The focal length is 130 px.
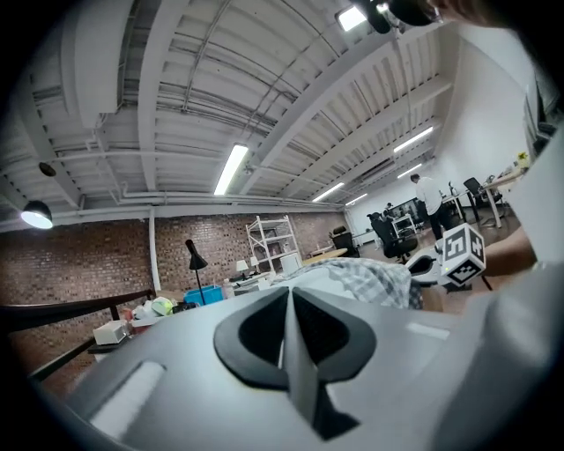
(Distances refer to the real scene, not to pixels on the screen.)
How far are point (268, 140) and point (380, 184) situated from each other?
4.85 metres

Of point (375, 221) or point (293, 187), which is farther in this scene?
point (293, 187)

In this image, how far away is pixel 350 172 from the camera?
407.7cm

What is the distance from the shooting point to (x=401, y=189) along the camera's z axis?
4.22 m

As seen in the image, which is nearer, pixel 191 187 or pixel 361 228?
pixel 191 187

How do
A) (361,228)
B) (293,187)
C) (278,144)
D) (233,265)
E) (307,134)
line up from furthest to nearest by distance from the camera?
(361,228), (293,187), (233,265), (307,134), (278,144)

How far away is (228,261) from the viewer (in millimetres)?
2766

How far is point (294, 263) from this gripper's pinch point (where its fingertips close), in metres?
1.08

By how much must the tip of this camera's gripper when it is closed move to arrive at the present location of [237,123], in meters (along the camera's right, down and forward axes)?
(-0.746, -1.544, 1.569)

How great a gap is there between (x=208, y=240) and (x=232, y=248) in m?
0.56

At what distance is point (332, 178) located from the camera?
14.382 ft

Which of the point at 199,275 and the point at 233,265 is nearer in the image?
the point at 199,275

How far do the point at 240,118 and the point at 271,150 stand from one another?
0.70 meters

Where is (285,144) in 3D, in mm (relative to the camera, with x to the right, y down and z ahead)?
(-5, -1286, 2006)

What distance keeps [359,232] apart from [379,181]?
2300 mm

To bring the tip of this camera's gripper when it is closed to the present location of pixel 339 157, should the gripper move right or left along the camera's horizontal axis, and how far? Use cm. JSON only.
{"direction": "right", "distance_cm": 126.7}

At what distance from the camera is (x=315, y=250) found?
4.61m

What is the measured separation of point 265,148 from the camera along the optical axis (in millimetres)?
2135

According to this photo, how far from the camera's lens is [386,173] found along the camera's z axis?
14.167 ft

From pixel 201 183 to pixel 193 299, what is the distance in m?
2.62

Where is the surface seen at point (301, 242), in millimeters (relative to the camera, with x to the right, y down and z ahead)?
(515, 685, 4341)

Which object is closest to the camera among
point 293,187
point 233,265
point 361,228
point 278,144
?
point 278,144

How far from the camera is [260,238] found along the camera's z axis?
3.48 metres

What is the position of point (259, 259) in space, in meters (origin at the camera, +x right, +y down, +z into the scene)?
(-0.667, 0.937, 3.219)

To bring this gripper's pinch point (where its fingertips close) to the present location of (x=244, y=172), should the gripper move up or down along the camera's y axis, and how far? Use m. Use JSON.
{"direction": "up", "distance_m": 0.891}

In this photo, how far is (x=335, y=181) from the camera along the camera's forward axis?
446.3cm

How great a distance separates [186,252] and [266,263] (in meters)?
1.85
